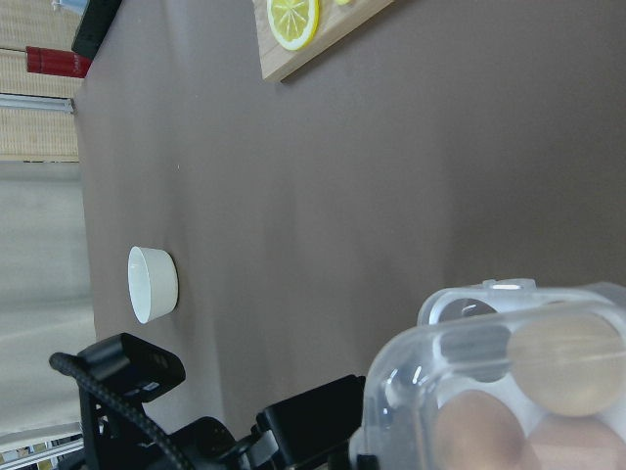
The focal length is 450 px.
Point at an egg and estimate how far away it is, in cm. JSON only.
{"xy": [476, 431], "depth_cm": 19.2}
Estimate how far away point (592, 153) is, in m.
0.204
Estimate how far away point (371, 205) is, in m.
0.325
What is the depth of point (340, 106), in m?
0.343
